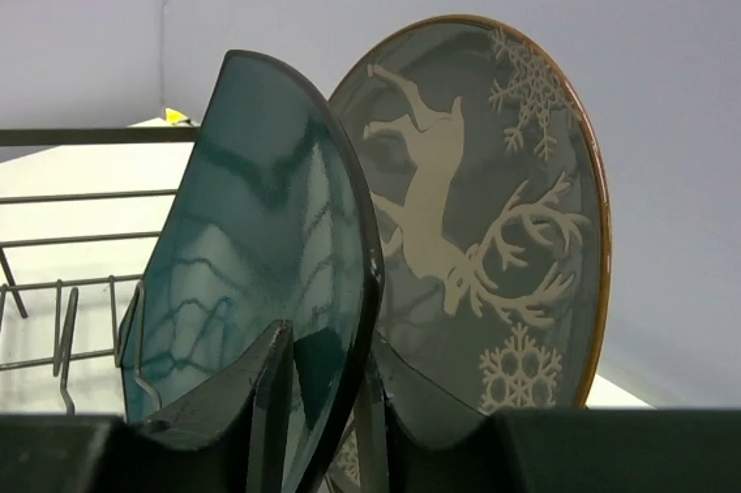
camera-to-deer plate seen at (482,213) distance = 0.19 metres.
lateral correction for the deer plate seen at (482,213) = Right.
